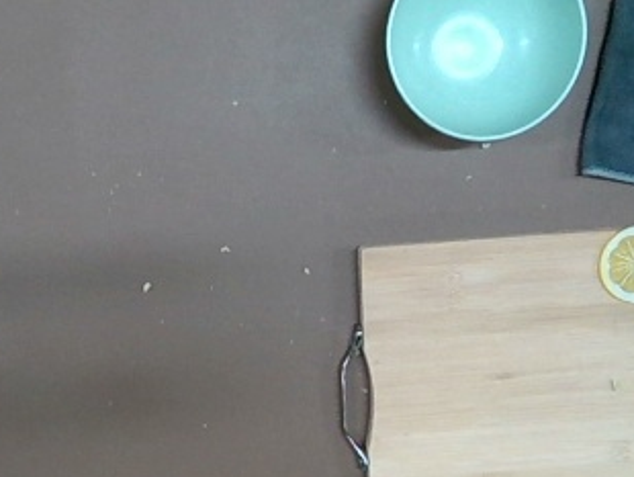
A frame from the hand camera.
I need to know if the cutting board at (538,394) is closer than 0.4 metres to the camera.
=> No
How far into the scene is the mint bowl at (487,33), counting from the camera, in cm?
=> Around 58.3 centimetres
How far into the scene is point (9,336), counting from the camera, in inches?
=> Around 23.1 inches
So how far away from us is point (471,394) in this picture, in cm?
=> Around 61.7 centimetres
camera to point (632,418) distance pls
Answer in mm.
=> Around 631 millimetres
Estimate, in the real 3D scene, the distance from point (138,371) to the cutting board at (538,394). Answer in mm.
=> Around 310 millimetres
